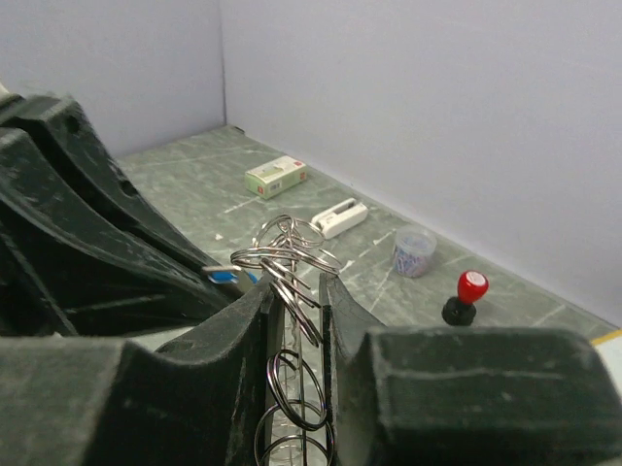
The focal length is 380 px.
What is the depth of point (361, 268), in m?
0.573
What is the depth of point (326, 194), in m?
0.723
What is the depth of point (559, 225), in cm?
55.0
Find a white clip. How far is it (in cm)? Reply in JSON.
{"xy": [337, 218], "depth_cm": 61.9}
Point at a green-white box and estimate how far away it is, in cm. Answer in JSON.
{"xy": [282, 174], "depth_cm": 69.7}
